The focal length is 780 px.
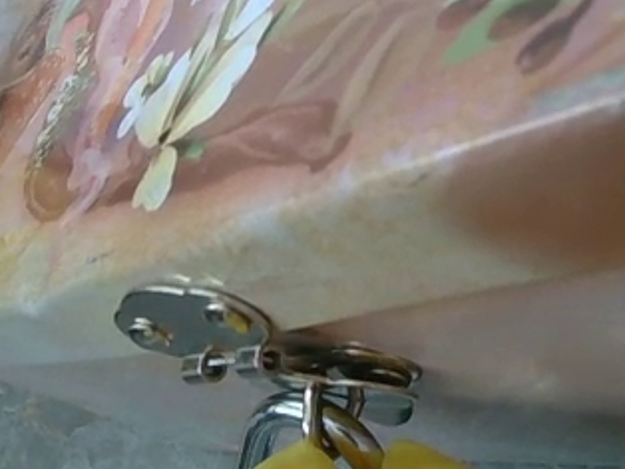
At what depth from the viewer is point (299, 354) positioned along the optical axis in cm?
8.9

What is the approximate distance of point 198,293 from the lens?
0.253ft

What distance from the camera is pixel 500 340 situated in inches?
3.02

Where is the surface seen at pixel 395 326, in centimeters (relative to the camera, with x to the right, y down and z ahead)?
(0.9, 0.9, 8.0)

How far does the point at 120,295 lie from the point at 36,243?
0.03 meters

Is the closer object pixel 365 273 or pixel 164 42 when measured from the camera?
pixel 365 273

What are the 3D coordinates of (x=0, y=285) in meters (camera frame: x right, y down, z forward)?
(-0.041, 0.007, 0.107)

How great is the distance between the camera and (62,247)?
0.10 metres

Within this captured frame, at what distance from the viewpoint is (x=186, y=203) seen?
0.248 feet

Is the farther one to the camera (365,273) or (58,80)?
(58,80)

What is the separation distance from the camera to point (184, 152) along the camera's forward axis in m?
0.08

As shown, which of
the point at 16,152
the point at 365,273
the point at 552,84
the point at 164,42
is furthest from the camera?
the point at 16,152

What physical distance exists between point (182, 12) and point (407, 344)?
5.7cm

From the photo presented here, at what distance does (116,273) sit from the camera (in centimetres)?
8.2

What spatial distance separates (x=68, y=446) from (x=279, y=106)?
0.23 meters

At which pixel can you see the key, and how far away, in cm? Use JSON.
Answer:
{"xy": [361, 468], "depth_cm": 8.6}

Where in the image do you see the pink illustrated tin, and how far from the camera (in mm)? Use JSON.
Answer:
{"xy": [526, 20], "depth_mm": 46}

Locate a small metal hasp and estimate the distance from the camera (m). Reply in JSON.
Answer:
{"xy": [192, 314], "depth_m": 0.082}

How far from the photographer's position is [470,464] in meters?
0.14

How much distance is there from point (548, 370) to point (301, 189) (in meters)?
0.04
